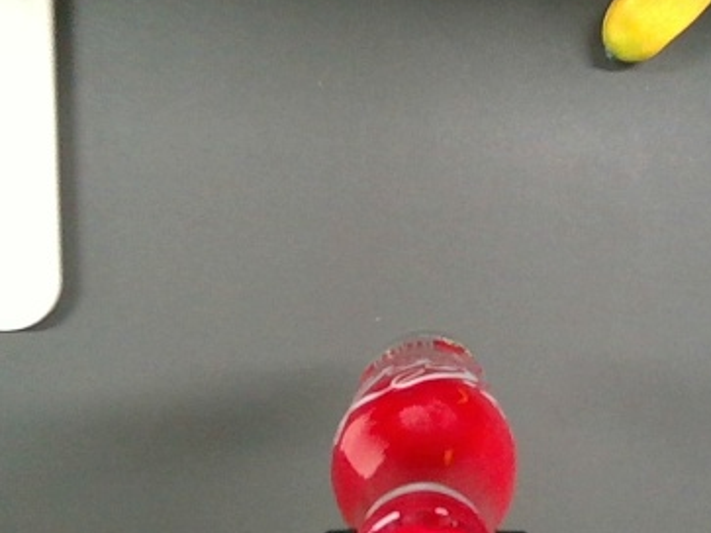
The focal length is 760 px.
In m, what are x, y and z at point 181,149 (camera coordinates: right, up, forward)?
(-0.112, 0.076, 0.522)

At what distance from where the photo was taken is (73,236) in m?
0.53

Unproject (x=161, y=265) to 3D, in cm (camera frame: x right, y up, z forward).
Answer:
(-12.7, 0.0, 52.8)

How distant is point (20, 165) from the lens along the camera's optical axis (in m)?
0.53

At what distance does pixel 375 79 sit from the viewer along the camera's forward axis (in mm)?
514

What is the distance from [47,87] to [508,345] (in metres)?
0.35

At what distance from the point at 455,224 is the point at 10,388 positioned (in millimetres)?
320

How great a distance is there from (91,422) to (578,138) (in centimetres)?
38.8

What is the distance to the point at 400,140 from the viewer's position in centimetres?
51.7

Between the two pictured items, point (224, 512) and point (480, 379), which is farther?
point (224, 512)

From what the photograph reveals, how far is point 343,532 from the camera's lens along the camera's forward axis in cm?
14.9

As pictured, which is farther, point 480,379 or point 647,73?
point 647,73

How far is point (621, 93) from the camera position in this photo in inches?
20.09

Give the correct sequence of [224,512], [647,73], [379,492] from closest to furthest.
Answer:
[379,492]
[647,73]
[224,512]

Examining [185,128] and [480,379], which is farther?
[185,128]

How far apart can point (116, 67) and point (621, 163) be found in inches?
13.46

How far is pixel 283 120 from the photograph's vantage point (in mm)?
518

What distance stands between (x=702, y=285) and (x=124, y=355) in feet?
1.34

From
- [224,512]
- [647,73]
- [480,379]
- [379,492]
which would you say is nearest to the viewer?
[379,492]

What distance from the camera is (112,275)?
1.739ft

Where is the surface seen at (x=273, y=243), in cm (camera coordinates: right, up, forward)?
(-5.4, 1.5, 52.5)

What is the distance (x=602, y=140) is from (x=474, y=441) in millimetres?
389

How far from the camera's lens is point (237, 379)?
53.3cm
